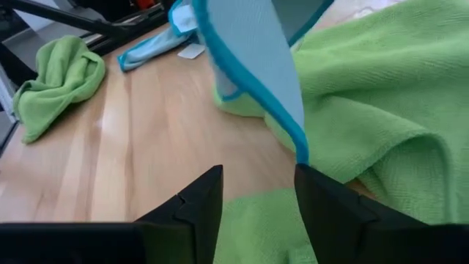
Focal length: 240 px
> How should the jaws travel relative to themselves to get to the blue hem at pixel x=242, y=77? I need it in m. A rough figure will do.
0.01 metres left / 0.05 metres up / 0.01 metres back.
